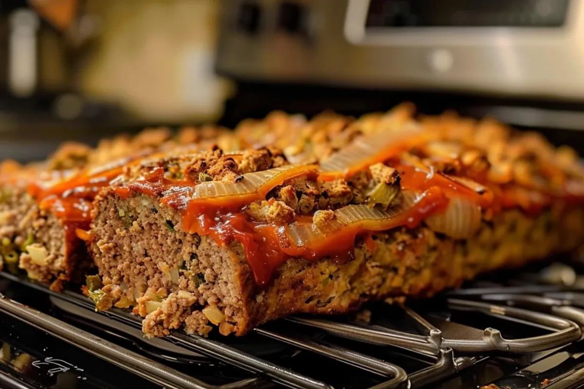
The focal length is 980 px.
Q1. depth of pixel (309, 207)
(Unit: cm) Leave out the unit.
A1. 39.8

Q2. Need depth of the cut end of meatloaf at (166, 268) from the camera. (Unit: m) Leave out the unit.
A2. 0.390

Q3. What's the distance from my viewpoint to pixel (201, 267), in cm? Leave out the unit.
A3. 37.9

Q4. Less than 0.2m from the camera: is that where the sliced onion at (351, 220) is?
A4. no

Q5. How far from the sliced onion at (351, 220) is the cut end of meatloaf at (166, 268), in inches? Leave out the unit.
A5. 3.0

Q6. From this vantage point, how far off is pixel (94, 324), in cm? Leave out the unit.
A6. 40.2

